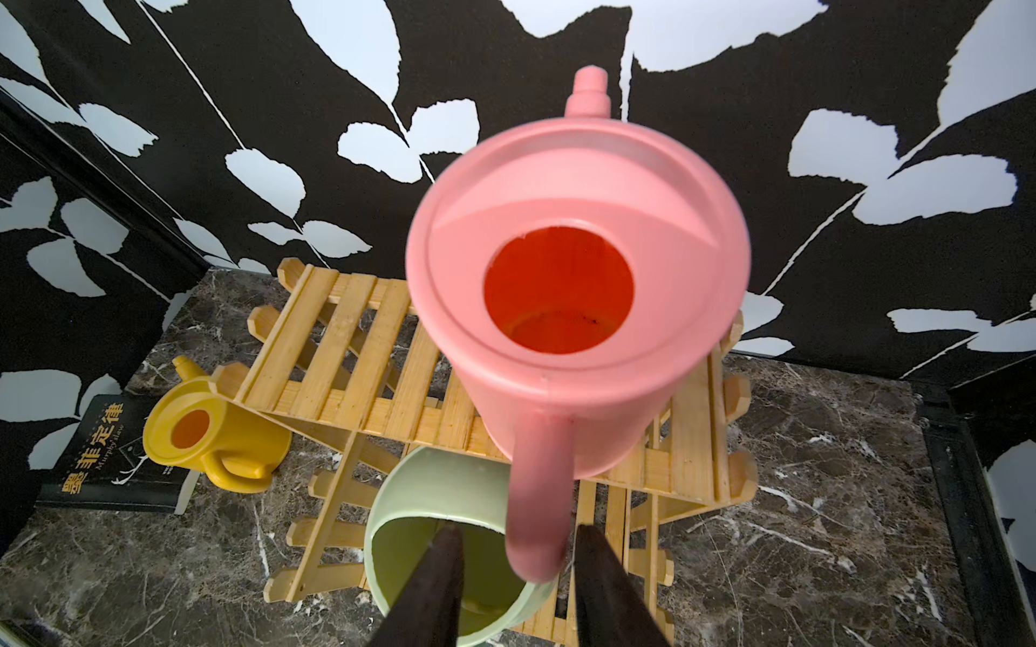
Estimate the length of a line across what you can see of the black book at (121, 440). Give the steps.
Actual span ≈ 15.7 cm
Edges: (117, 509), (124, 394)
Span in the image = sqrt((124 - 117)^2 + (509 - 394)^2) = 115 px
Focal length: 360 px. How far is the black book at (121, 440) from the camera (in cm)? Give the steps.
Depth = focal length * actual span / span in the image = 360 * 15.7 / 115 = 49.1 cm
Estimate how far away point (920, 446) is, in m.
0.425
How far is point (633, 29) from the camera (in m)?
0.243
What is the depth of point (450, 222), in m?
0.103
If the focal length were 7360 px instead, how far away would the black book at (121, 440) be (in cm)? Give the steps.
Depth = focal length * actual span / span in the image = 7360 * 15.7 / 115 = 1004.8 cm
